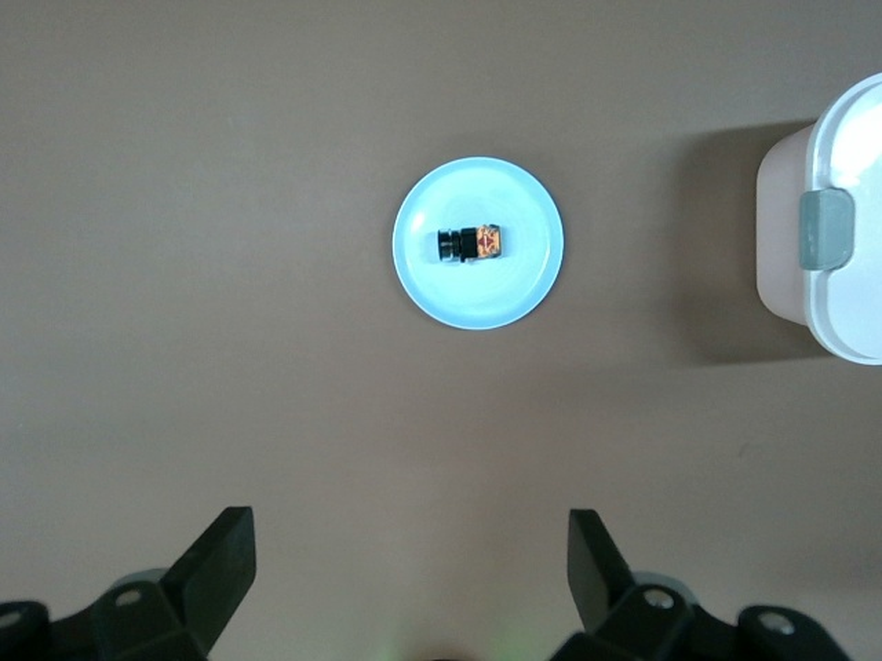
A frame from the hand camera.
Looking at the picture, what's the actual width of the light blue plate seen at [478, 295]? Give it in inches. around 7.3 inches
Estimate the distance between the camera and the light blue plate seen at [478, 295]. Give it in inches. around 23.7 inches
